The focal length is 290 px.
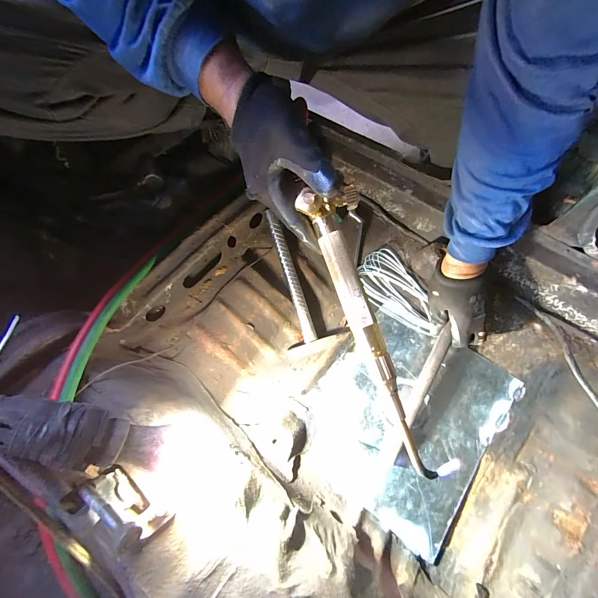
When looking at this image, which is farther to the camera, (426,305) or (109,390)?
(426,305)

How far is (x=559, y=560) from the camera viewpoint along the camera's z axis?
382mm

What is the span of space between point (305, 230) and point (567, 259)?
1.448 ft

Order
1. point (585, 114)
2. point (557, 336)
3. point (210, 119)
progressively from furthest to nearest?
point (210, 119) → point (557, 336) → point (585, 114)

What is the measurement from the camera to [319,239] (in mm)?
302

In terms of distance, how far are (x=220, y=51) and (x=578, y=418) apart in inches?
26.72

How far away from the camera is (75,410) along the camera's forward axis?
0.247 meters

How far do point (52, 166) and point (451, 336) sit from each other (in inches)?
38.94

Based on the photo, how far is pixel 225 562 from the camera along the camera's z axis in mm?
283

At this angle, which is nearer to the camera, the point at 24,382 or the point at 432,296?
the point at 24,382

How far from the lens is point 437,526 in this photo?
0.427 metres

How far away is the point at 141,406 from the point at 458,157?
0.504m

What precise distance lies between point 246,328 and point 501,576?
0.499 metres

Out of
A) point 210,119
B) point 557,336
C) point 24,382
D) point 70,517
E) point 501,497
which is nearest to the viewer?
point 70,517

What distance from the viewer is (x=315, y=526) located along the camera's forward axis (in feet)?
1.213

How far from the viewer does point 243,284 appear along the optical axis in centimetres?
52.2

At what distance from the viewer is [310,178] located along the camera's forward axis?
0.252 meters

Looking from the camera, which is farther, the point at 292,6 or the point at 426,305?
the point at 426,305

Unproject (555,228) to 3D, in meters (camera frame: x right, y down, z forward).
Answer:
(0.389, -0.107, 0.441)

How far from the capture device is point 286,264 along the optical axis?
21.20 inches

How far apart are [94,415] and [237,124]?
292 millimetres

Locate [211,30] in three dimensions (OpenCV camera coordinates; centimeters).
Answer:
(-7.6, -23.3, 25.2)

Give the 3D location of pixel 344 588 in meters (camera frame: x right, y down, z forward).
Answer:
(0.048, 0.302, 0.303)
